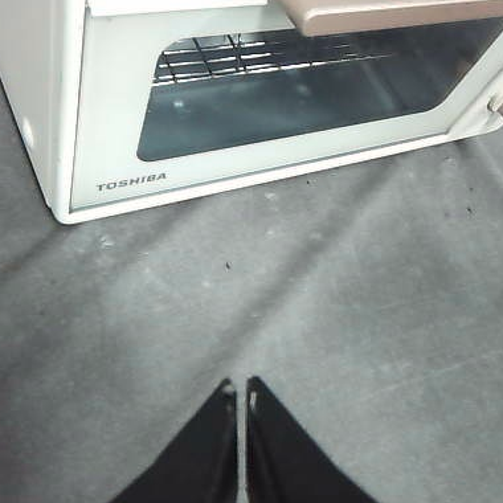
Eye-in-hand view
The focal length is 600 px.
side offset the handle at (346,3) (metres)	right: 0.041
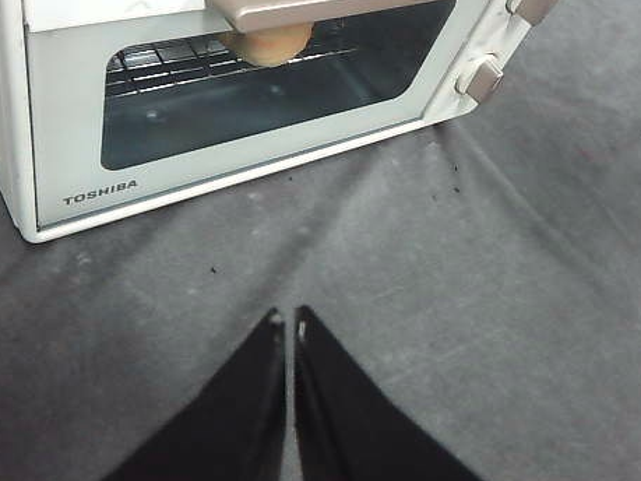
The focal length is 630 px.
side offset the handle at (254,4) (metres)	left: 0.015
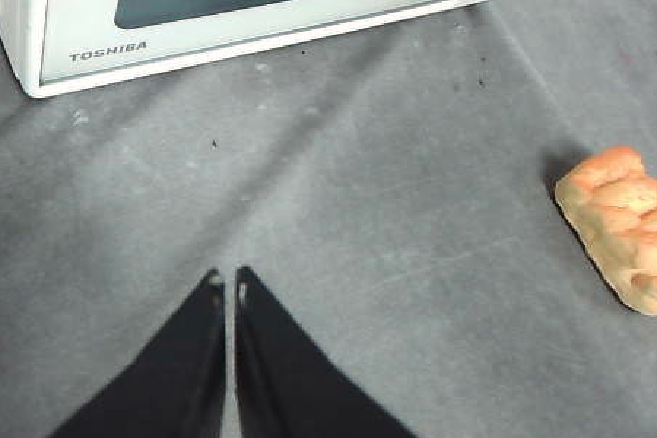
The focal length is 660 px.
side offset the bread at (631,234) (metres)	right: 0.241
